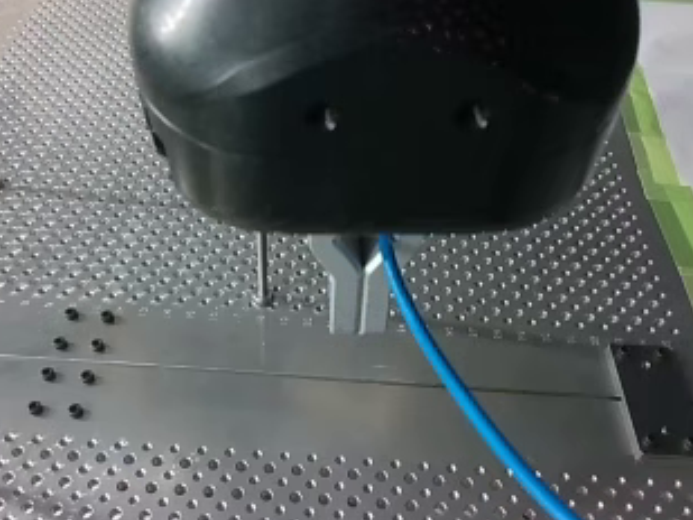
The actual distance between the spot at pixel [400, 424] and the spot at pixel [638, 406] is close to 186 mm.
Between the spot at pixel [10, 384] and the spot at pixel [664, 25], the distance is 942 mm.
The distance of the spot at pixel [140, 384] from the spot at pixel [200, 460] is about 83 mm.
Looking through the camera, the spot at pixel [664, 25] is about 984 mm away.
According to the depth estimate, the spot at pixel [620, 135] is 792 mm from the camera.
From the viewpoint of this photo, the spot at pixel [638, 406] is 540 mm away.
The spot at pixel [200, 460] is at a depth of 483 mm.
